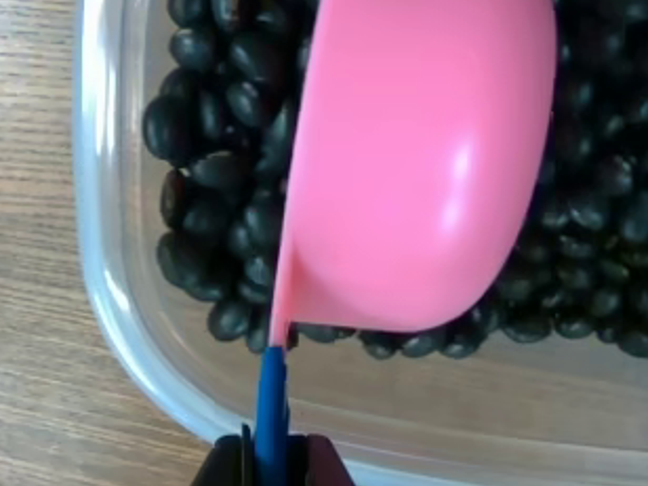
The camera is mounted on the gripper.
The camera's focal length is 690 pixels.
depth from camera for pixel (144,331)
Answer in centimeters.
Approximately 12.3 centimeters.
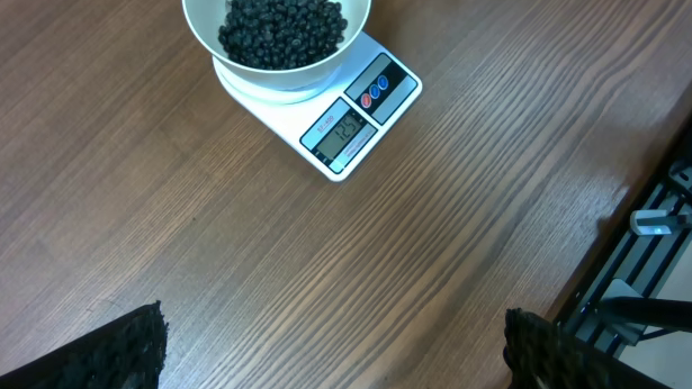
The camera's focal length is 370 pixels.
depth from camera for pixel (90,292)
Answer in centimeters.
Approximately 35.5 centimeters.
